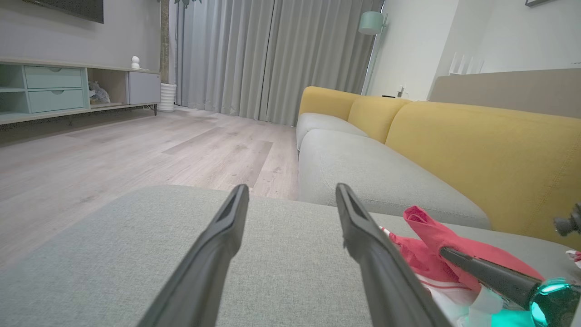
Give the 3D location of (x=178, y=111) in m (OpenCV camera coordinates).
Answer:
(-1.556, -0.857, 3.058)

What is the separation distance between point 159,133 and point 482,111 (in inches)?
90.03

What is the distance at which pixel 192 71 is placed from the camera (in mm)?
3419

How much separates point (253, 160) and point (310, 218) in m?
1.439

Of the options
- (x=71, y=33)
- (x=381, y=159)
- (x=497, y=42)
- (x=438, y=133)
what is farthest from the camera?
(x=71, y=33)

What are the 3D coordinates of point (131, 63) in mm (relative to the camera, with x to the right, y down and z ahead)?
(-1811, -1259, 2459)

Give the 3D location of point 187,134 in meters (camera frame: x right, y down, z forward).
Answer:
(-0.991, -0.377, 2.118)

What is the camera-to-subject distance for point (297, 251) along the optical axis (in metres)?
0.303

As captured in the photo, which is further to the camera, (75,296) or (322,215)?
(322,215)

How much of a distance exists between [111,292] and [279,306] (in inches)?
6.58

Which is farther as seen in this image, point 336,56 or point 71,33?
point 336,56

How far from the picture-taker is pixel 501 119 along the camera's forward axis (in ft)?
2.560

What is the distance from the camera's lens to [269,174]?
1.568 meters

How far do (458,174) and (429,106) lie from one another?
1.814 ft

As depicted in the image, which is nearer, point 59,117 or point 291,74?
point 59,117

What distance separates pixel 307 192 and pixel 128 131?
1.831 meters

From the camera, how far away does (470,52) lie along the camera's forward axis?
5.222 feet

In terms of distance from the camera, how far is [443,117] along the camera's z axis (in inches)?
42.78

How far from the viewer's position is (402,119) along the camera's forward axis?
4.785ft

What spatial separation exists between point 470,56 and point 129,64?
3304mm

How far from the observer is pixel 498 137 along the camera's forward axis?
75.9 centimetres

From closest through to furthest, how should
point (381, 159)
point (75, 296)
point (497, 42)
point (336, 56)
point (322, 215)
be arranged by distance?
point (75, 296), point (322, 215), point (381, 159), point (497, 42), point (336, 56)

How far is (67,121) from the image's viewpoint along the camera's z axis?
1854 millimetres
